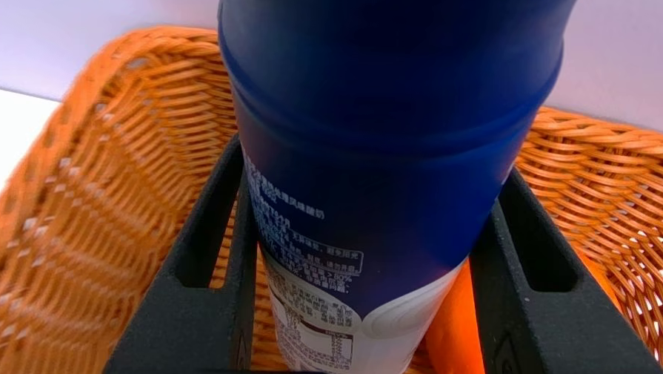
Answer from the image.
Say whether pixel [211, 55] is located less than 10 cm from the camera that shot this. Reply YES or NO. NO
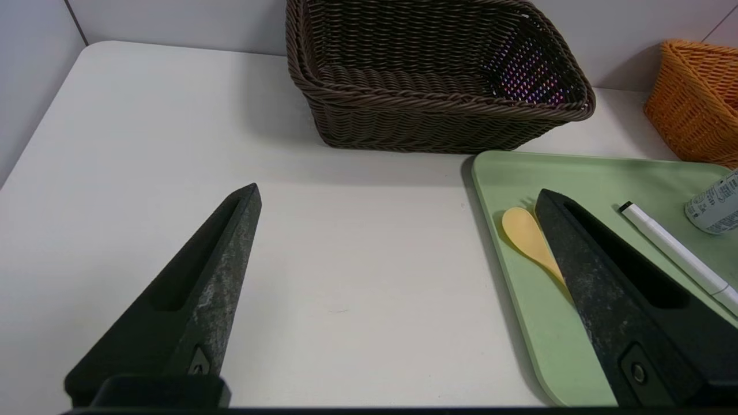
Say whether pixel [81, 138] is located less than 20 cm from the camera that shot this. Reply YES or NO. NO
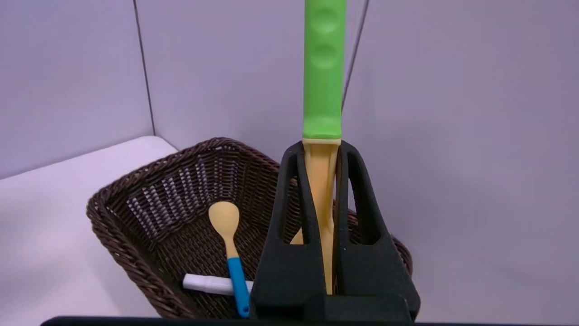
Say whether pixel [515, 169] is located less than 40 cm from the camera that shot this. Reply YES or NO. YES
